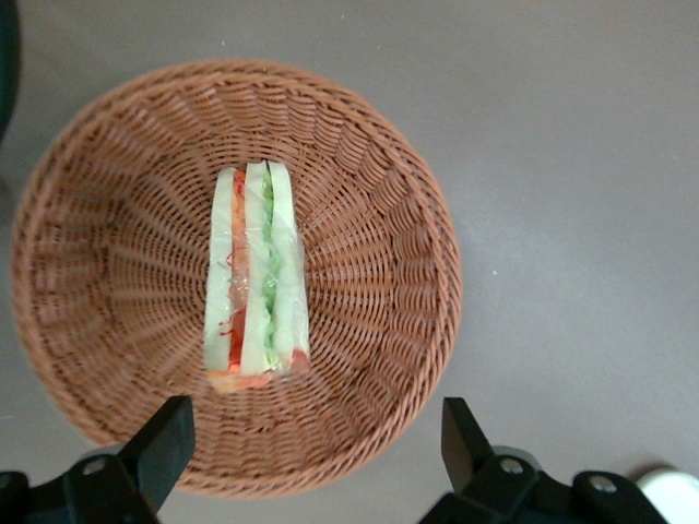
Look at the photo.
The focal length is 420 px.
Determine whether the sandwich at [253, 278] or the spot at [144, 414] is closer to the camera. The sandwich at [253, 278] is nearer the lens.
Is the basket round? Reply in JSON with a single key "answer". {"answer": "yes"}
Where along the depth axis is the spot at [500, 82], counting from the camera, in cm? Somewhere near 31.6 centimeters.
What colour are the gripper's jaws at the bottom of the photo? The gripper's jaws are black.
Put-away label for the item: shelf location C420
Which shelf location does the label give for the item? Shelf location C420
Guess how far the spot at [418, 48] is from the lens. (in cm) Looks like 31.0 centimeters.
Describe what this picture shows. A wrapped sandwich with white bread and red and green fillings lies in a round brown woven basket on a grey surface, with black gripper jaws at the bottom edge.
